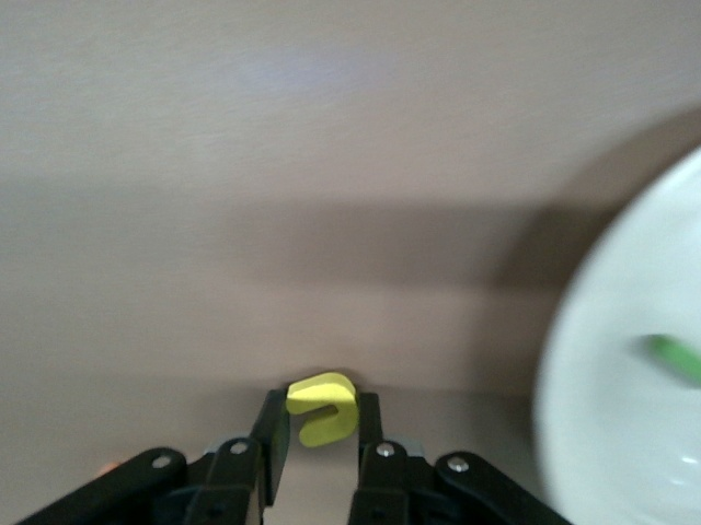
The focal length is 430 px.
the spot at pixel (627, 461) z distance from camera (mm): 158
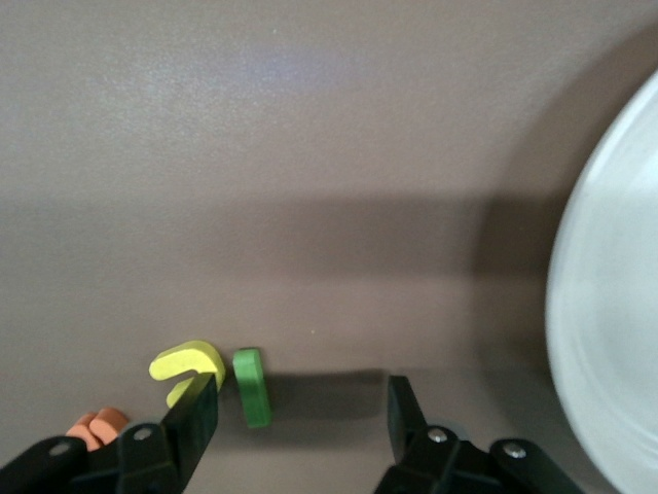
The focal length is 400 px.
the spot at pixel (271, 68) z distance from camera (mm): 134
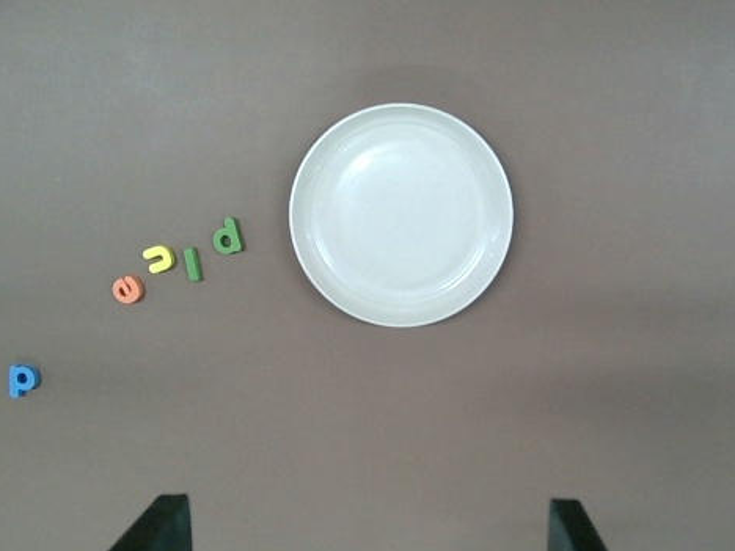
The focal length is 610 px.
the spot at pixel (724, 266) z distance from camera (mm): 540
